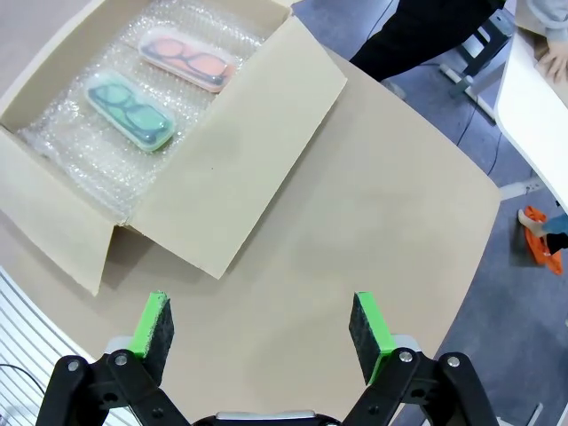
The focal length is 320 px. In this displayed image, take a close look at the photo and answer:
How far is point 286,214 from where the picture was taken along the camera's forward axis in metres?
0.432

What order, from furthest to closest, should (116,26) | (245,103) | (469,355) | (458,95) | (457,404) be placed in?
(458,95) → (469,355) → (116,26) → (245,103) → (457,404)

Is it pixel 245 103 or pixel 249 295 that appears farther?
pixel 249 295

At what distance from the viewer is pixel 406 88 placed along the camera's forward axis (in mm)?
1539

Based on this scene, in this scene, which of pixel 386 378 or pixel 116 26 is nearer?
pixel 386 378

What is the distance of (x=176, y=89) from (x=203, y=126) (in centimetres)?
14.4

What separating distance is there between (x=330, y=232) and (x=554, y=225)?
1.690 metres

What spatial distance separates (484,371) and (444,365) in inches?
71.13

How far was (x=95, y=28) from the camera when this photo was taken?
0.360 meters

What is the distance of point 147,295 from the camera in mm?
386

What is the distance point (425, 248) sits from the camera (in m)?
0.461

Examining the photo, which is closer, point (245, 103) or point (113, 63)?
point (245, 103)

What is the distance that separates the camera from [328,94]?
16.79 inches

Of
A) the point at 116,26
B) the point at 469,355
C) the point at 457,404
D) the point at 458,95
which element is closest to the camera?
the point at 457,404

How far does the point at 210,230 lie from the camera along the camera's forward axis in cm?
35.8

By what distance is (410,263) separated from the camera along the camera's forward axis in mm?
453

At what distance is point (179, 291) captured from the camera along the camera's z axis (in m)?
0.394

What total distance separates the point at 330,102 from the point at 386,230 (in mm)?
200

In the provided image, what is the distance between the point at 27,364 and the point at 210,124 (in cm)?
60.0

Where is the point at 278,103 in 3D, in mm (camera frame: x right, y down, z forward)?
(-8, -144, 382)

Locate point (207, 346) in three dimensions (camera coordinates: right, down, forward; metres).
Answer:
(-0.100, 0.165, 0.389)

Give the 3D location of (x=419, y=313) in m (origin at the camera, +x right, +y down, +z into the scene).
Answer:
(0.203, 0.142, 0.443)

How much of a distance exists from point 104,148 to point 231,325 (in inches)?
11.77
